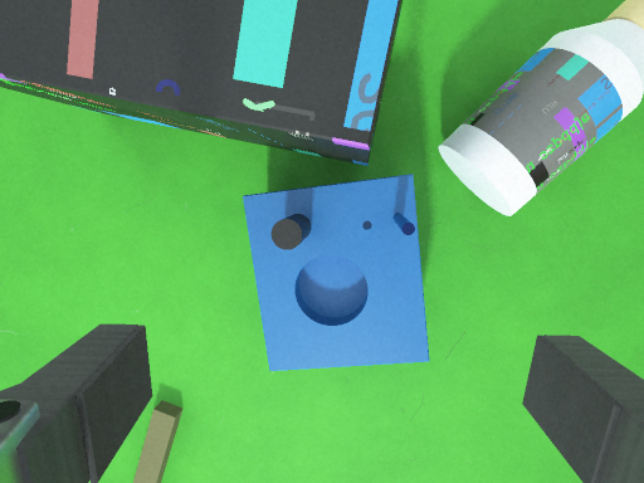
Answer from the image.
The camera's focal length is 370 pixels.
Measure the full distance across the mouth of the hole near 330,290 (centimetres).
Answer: 4 cm
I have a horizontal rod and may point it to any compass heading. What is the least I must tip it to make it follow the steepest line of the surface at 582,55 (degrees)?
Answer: 29 degrees
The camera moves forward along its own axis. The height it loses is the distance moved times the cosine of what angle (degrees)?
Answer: 11 degrees
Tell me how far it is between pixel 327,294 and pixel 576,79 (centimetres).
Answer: 16 cm
